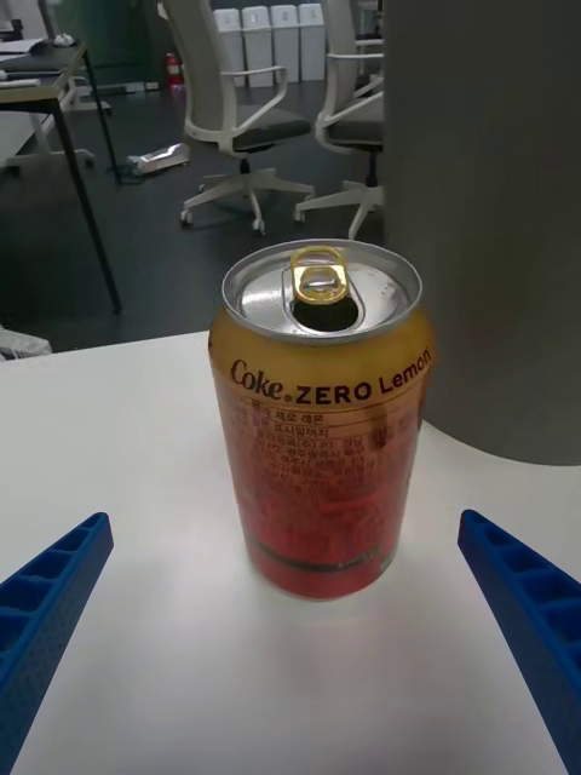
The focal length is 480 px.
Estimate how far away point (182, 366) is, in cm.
30.5
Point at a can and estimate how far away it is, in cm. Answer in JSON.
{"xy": [321, 380], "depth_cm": 11.5}
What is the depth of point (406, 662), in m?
0.170
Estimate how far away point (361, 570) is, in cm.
17.7
